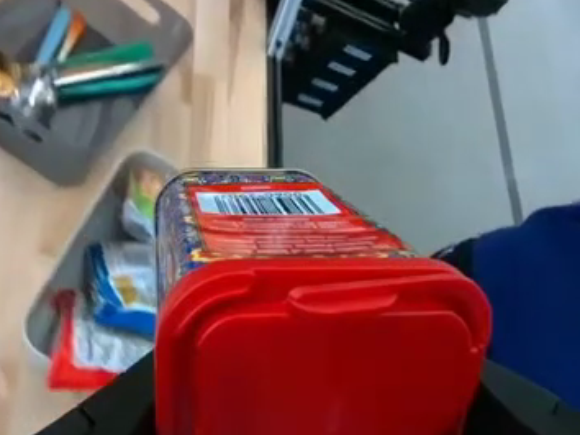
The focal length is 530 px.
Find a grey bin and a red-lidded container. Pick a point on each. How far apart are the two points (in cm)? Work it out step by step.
Grey bin: at (59, 143), depth ~ 42.7 cm
Red-lidded container: at (321, 327), depth ~ 6.8 cm
Difference in the image plane ~ 19.4 cm
Depth difference = 42.7 - 6.8 = 35.9 cm
Total distance = sqrt(difference in the image plane**2 + depth difference**2) = sqrt(19.4**2 + 35.9**2) = 40.8 cm
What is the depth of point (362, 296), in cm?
6.9
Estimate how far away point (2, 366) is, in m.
0.420
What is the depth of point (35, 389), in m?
0.426
